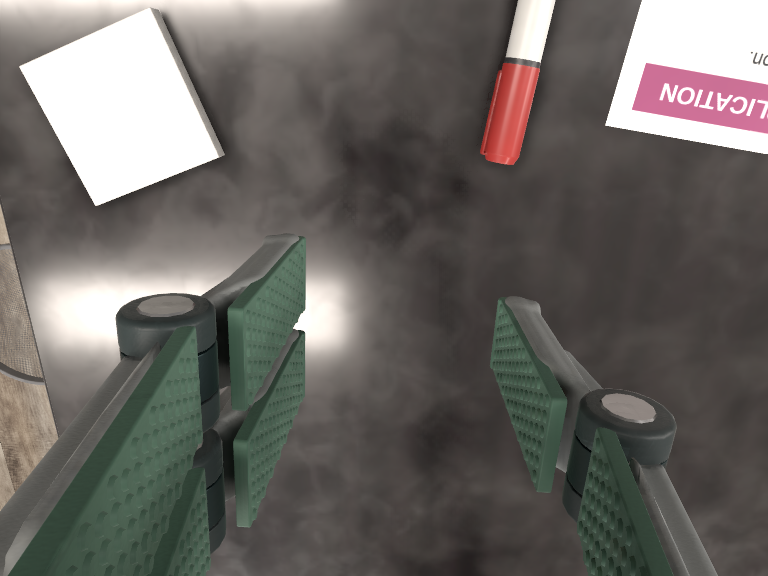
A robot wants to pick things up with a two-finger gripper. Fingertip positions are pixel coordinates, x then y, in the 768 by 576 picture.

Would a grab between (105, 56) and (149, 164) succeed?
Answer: No

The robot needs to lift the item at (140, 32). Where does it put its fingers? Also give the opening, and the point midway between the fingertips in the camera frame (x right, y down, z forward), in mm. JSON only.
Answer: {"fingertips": [[56, 142], [204, 79]], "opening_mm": 90, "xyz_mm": [-135, -93, 296]}

